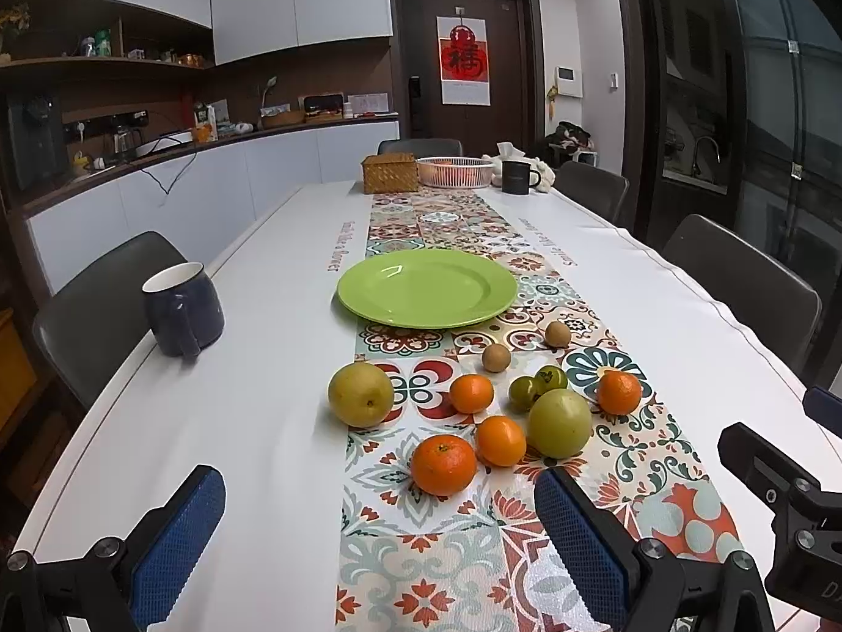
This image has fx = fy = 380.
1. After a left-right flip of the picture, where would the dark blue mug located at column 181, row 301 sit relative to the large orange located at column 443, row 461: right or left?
right
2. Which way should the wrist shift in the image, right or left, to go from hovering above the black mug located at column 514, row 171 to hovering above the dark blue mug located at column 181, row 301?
left
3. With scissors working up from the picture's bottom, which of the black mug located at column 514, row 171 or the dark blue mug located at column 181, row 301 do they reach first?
the dark blue mug
